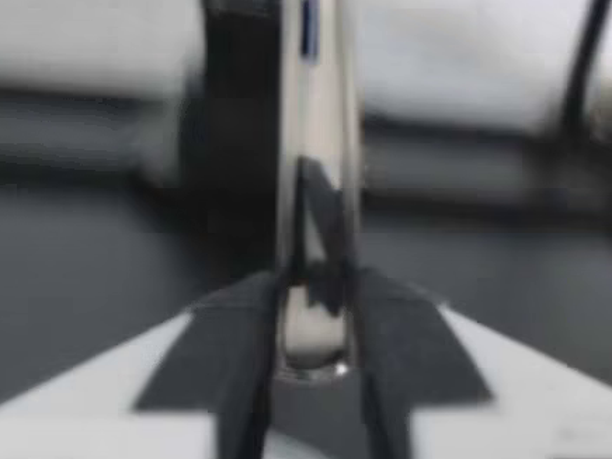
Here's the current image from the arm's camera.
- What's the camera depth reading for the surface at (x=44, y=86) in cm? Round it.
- 85 centimeters
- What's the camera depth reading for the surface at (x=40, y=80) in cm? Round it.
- 85 centimeters
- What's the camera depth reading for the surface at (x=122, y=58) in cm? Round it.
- 90 centimeters
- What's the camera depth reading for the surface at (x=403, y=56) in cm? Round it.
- 98 centimeters
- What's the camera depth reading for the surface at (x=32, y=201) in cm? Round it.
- 68 centimeters
